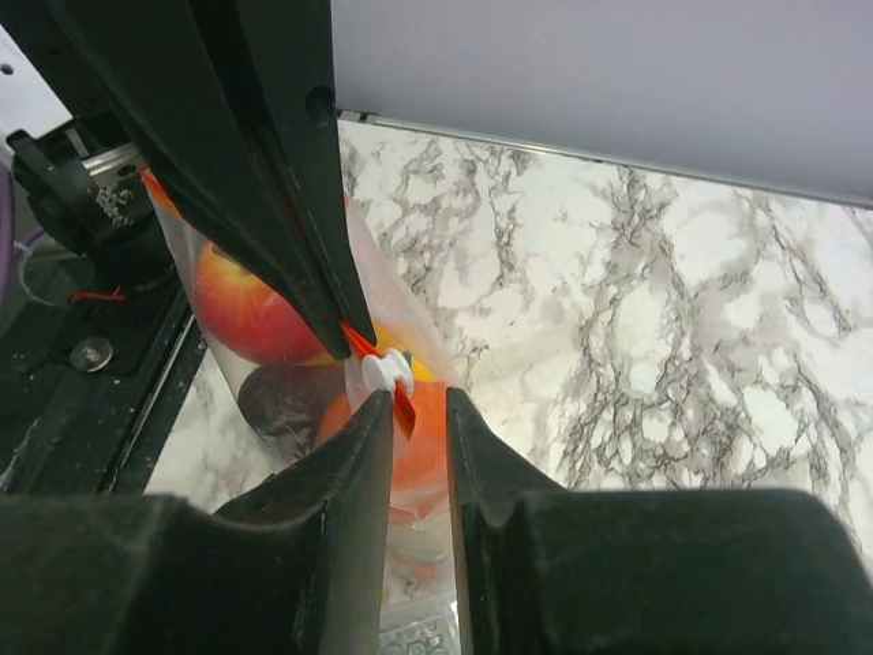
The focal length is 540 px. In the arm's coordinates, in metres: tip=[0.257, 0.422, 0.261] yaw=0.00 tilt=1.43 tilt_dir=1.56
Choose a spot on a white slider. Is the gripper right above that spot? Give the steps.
White slider: pixel (379, 371)
Going straight down, the gripper lands at: (416, 410)
Error right in the image: about -0.011 m
Error up in the image: about 0.008 m
Image right, in the arm's axes = (cos(yaw), sin(yaw)) = (cos(0.00), sin(0.00)) = (1.000, 0.000)
Image up, in the arm's axes = (-sin(yaw), cos(yaw)) = (0.000, 1.000)
Move = error right * image right + error up * image up = -0.011 * (1.000, 0.000) + 0.008 * (0.000, 1.000) = (-0.011, 0.008) m
Goal = tip + move = (0.257, 0.422) + (-0.011, 0.008) = (0.246, 0.430) m
Distance to move = sqrt((-0.011)^2 + 0.008^2) = 0.014 m
Lined up (within 0.02 m)? 0.014 < 0.02, so yes
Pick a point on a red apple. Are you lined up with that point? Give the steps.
Red apple: pixel (240, 310)
Going straight down, the gripper lands at: (416, 410)
Error right in the image: about -0.076 m
Error up in the image: about 0.072 m
Image right, in the arm's axes = (cos(yaw), sin(yaw)) = (cos(0.00), sin(0.00)) = (1.000, 0.000)
Image up, in the arm's axes = (-sin(yaw), cos(yaw)) = (0.000, 1.000)
Move = error right * image right + error up * image up = -0.076 * (1.000, 0.000) + 0.072 * (0.000, 1.000) = (-0.076, 0.072) m
Goal = tip + move = (0.257, 0.422) + (-0.076, 0.072) = (0.181, 0.494) m
Distance to move = sqrt((-0.076)^2 + 0.072^2) = 0.105 m
Lined up (within 0.02 m)? 0.105 >= 0.02, so no
